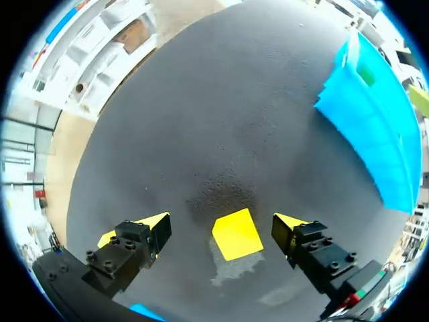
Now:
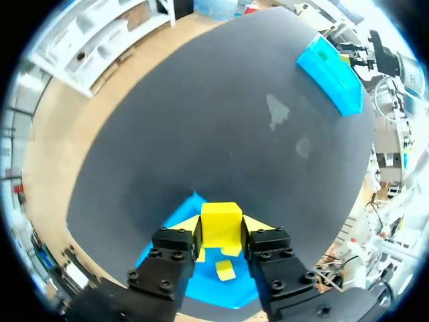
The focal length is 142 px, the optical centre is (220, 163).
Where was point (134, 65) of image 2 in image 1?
hidden
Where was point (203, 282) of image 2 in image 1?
out of view
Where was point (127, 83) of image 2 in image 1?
hidden
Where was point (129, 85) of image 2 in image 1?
hidden
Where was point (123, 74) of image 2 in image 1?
hidden
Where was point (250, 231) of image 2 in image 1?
on the gripper
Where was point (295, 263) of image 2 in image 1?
on the gripper
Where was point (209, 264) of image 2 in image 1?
out of view
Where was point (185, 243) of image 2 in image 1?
on the gripper
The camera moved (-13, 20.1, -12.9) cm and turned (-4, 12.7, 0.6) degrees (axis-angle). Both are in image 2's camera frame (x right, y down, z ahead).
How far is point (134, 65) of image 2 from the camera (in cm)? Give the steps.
Match in image 1: hidden, so can't triangulate
Estimated depth ≈ 84.3 cm
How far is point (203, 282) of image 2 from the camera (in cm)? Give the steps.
Match in image 1: out of view, so can't triangulate
Estimated depth ≈ 21.8 cm
